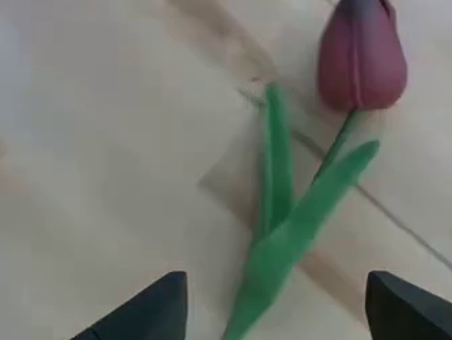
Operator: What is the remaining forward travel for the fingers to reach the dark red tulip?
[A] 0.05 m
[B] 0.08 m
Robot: B
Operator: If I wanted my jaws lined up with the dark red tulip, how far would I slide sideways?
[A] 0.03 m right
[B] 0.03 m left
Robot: A
